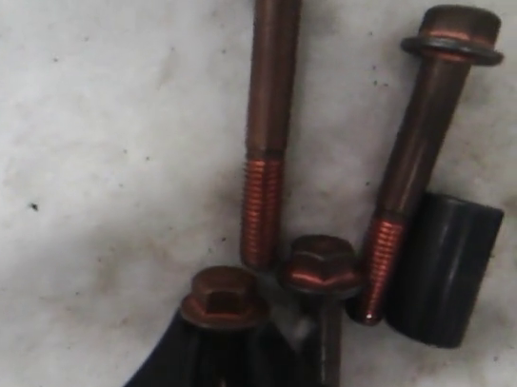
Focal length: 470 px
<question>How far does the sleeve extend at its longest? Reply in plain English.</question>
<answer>I make the sleeve about 0.033 m.</answer>
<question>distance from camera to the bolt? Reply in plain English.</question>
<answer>Depth: 0.103 m.</answer>
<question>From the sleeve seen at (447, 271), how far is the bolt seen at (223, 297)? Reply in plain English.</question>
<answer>I get 0.050 m.</answer>
